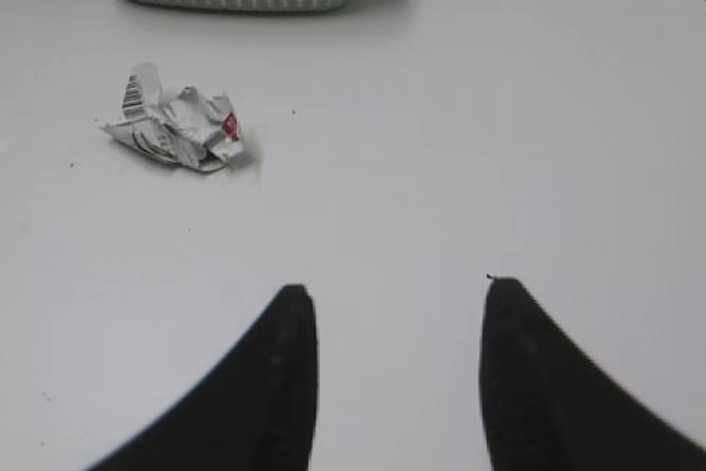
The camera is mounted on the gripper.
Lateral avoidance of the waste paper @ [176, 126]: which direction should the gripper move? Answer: right
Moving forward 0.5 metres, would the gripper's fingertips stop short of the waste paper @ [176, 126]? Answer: no
